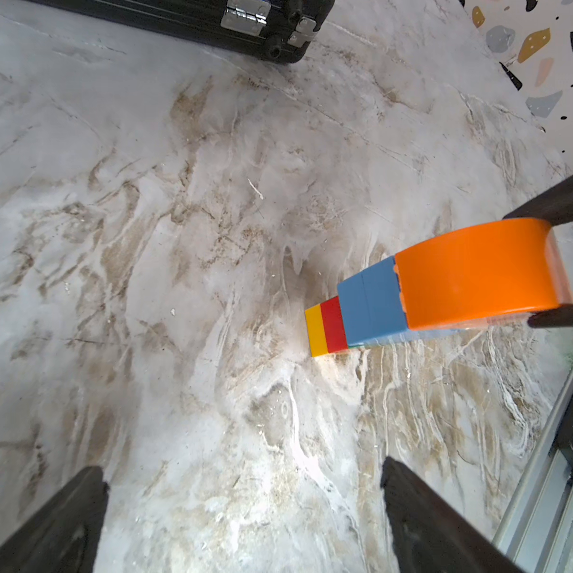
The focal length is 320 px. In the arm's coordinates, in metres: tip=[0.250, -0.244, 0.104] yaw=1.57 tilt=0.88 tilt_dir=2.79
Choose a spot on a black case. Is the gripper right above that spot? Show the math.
Black case: at (232, 25)
Spot straight below the gripper: (179, 450)
Offset right in the image ≈ 0.014 m
Offset up in the image ≈ 0.275 m
Image right, in the arm's axes = (cos(yaw), sin(yaw)) = (cos(1.57), sin(1.57)) = (0.001, 1.000)
Image up, in the arm's axes = (-sin(yaw), cos(yaw)) = (-1.000, 0.001)
Move = offset right · image right + offset up · image up = 0.014 · (0.001, 1.000) + 0.275 · (-1.000, 0.001) = (-0.275, 0.014) m
Goal = tip + move = (0.250, -0.244) + (-0.275, 0.014) = (-0.025, -0.230) m
Length of the move = √((-0.275)² + 0.014²) = 0.275 m
Lined up (within 0.02 m)? 0.275 ≥ 0.02, so no
